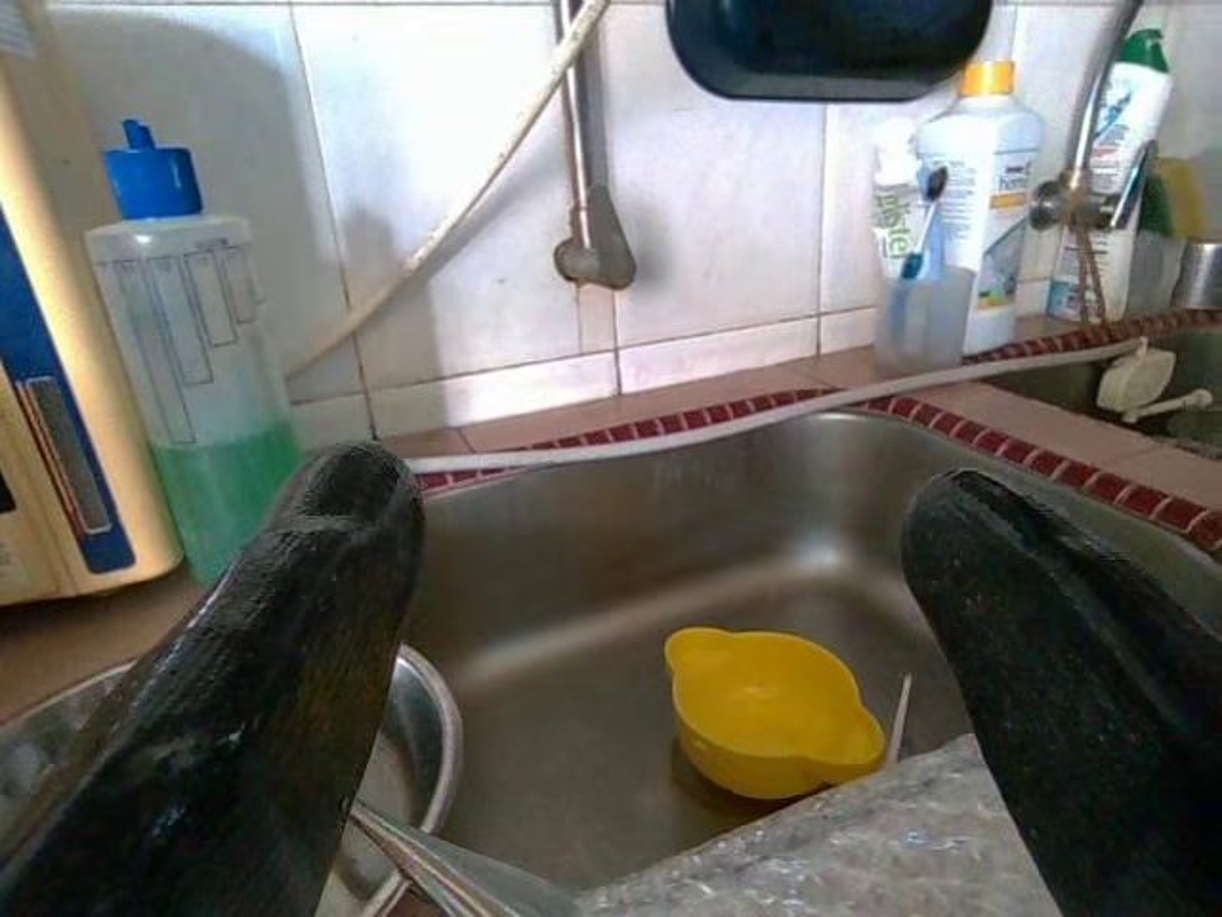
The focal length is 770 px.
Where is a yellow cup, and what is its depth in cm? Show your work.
Position in the image: (764, 709)
Opposite edges: (676, 713), (869, 713)
Span in pixels = 869 - 676 = 193 px
Physical span ~ 10.5 cm
Depth = focal length * physical span / span in pixels = 770 * 10.5 / 193 = 41.9 cm
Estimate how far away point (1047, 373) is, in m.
0.65
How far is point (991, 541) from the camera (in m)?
0.09
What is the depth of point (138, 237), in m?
0.30
